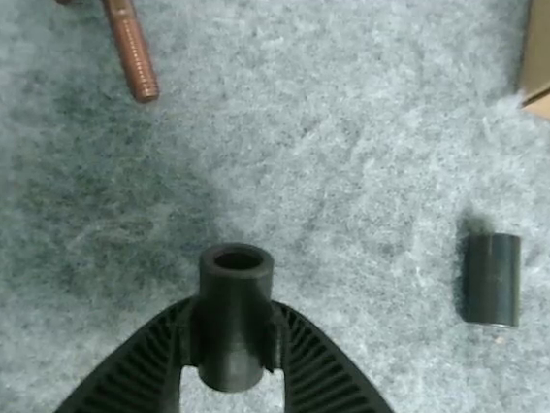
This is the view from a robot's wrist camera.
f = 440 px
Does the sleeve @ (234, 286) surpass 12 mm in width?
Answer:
yes
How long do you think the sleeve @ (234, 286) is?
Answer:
approximately 38 mm
